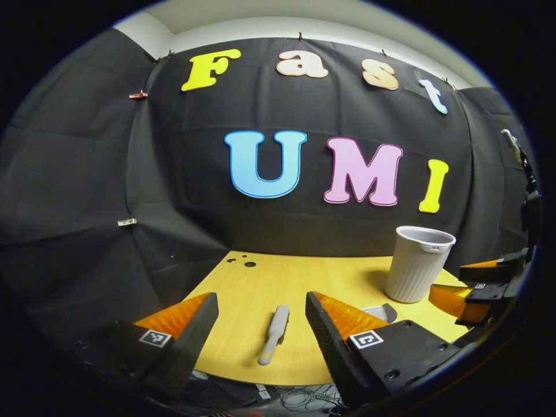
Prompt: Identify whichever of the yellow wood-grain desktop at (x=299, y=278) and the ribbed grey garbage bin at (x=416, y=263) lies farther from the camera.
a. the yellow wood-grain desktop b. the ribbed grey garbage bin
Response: a

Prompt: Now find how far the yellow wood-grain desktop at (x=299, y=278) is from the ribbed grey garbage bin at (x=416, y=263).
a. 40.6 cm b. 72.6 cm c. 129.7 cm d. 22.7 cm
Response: a

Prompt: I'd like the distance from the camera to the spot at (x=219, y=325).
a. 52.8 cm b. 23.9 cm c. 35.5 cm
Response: c

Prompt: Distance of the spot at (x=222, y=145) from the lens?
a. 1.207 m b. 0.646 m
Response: b

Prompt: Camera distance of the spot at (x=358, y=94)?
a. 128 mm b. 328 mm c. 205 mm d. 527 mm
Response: d

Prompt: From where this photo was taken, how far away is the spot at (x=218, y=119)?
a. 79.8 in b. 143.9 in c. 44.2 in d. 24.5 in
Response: d

